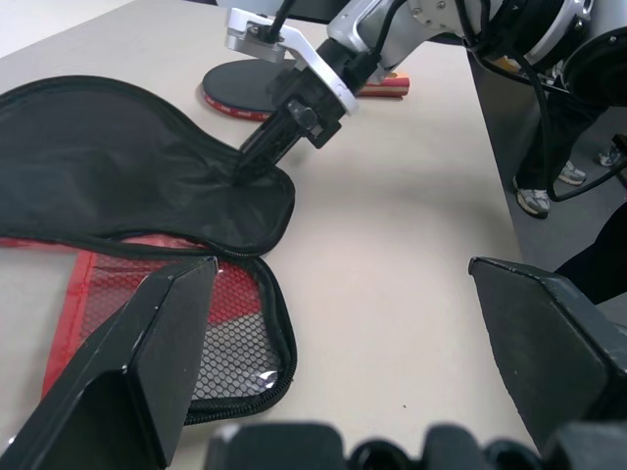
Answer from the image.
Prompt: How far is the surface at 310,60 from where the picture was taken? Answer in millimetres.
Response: 262 millimetres

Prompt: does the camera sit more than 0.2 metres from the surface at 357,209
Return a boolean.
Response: true

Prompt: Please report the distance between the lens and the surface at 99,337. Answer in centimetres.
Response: 6.3 centimetres

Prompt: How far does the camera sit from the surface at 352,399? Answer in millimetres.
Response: 205 millimetres

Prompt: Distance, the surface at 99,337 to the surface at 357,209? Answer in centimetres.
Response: 26.7 centimetres

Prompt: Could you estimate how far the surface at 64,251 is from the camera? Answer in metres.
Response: 0.254 metres

